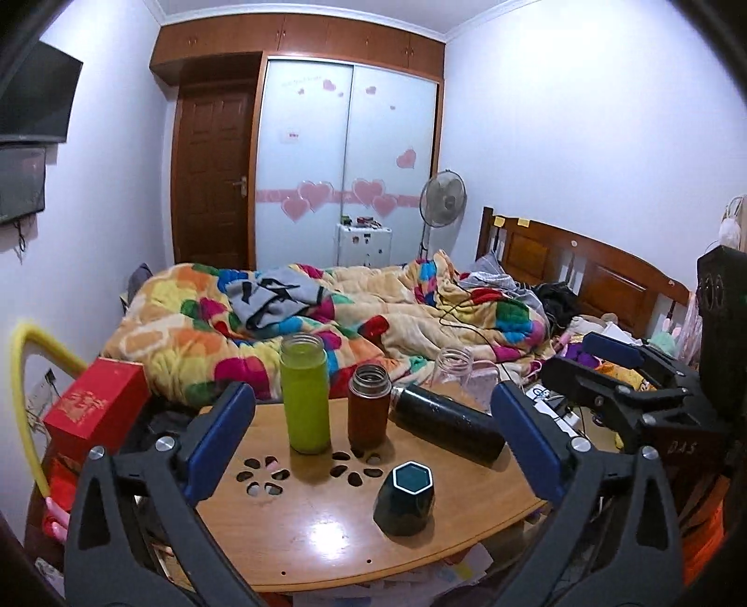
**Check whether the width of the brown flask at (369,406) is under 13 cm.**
Yes

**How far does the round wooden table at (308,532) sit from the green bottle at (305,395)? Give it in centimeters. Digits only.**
17.8

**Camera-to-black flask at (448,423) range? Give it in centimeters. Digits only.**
39.6

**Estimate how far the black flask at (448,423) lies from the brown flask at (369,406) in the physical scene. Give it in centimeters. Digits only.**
13.1

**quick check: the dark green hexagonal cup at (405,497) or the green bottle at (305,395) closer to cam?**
dark green hexagonal cup

